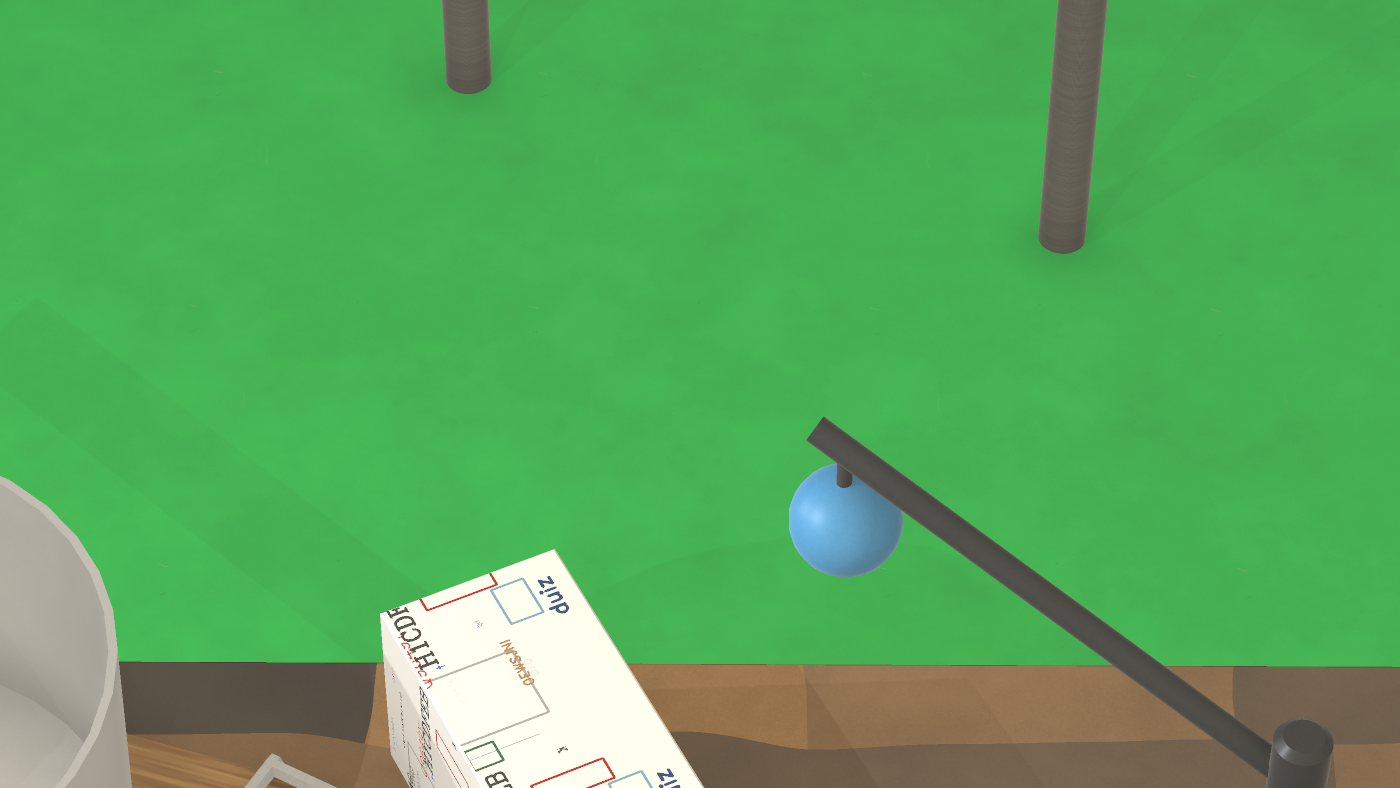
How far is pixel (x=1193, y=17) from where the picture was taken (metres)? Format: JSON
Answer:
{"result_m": 2.77}
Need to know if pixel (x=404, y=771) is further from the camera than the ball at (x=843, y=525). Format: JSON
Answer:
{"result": true}
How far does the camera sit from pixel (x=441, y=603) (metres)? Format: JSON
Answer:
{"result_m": 1.50}
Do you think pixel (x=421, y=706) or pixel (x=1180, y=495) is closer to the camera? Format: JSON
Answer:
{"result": "pixel (x=421, y=706)"}
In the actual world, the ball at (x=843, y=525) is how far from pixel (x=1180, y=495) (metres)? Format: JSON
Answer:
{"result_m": 1.51}
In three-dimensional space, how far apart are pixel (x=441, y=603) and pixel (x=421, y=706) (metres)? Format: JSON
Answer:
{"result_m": 0.04}
